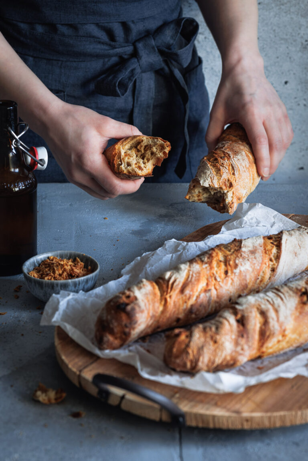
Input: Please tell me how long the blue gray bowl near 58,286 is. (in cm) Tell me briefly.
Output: It's about 9.8 centimetres long.
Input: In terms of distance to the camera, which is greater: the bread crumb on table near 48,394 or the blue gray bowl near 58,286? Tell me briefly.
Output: Looks like the blue gray bowl.
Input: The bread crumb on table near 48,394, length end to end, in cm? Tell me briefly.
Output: About 3.6 centimetres.
